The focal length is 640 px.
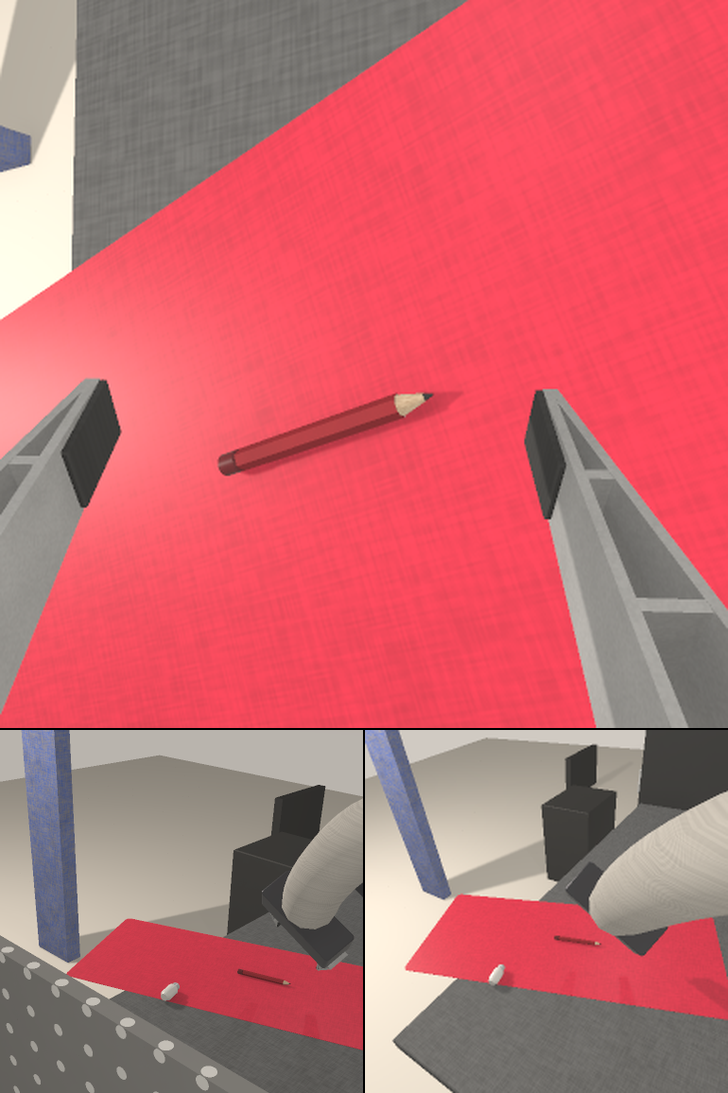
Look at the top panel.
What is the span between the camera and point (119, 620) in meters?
0.313

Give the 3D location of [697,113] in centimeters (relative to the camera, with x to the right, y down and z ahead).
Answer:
(10.2, -7.7, 19.5)

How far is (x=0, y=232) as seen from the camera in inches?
63.75

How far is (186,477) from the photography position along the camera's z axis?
0.965 feet

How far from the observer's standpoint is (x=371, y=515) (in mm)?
248

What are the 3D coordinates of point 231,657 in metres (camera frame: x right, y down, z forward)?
(-0.056, 0.124, 0.280)

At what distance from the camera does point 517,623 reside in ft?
0.725

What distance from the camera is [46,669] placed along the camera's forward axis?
13.32 inches

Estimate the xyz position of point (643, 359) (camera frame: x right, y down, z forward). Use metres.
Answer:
(0.087, -0.001, 0.202)

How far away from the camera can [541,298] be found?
0.714ft

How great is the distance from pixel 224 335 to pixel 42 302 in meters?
0.130

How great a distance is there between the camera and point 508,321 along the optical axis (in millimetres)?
223

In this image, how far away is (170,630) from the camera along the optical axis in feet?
0.974
